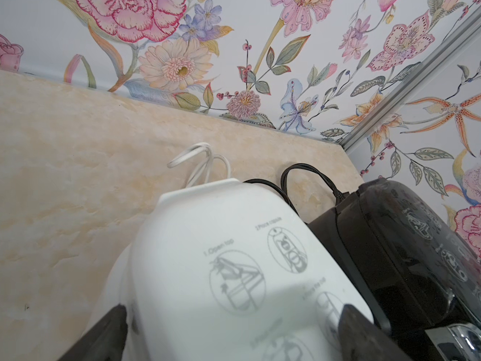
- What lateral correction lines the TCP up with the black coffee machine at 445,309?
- Right by 0.140 meters
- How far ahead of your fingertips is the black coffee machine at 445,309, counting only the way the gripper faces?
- Around 0.046 meters
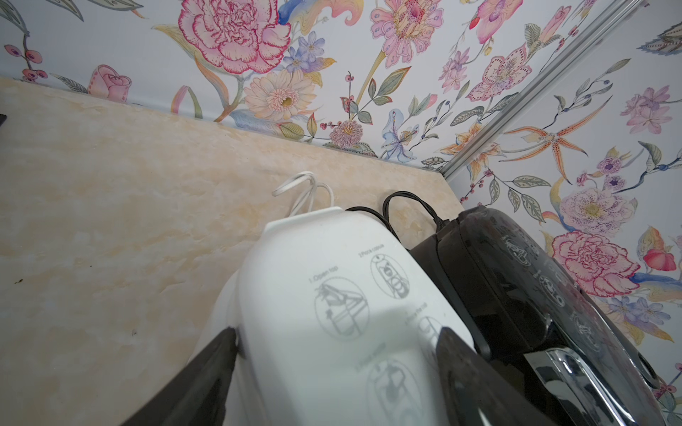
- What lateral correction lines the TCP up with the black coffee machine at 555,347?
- Right by 0.146 meters
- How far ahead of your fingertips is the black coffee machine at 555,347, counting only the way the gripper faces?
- Around 0.041 meters
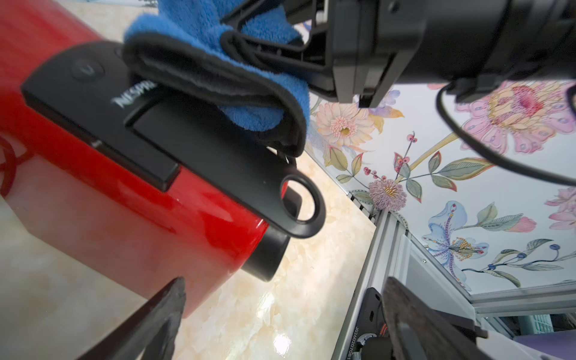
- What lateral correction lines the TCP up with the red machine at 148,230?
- Left by 0.074 meters
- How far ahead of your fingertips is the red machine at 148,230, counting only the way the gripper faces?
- Around 0.023 meters
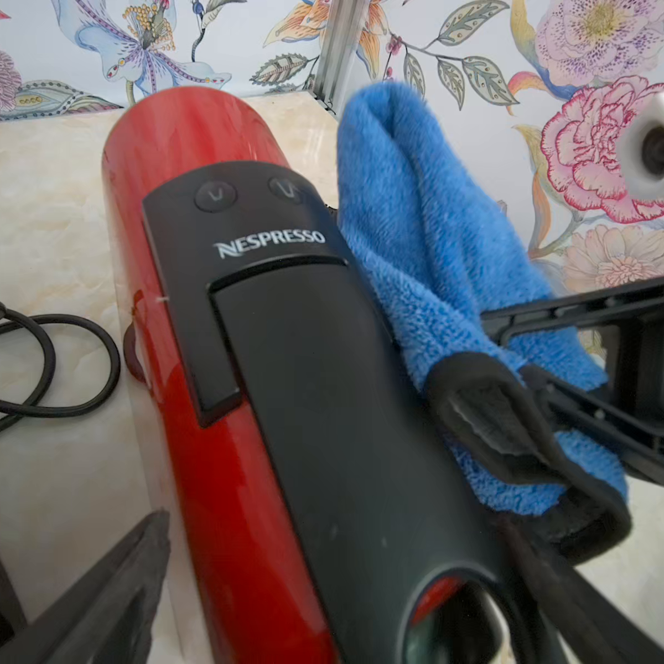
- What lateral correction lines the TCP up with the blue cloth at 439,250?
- Right by 0.037 meters
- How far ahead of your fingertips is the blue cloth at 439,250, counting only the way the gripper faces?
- Around 0.063 meters
